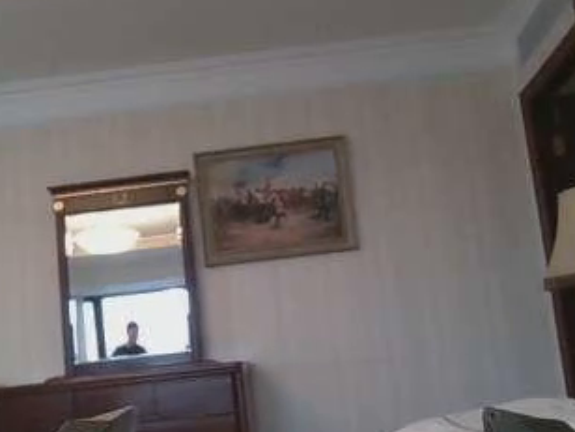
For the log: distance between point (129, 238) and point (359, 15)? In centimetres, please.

159

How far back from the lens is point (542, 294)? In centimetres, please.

365

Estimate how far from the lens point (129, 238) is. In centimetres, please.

374

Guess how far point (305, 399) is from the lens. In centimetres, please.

359

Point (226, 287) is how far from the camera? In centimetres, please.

370

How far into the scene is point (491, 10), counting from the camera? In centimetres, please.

373

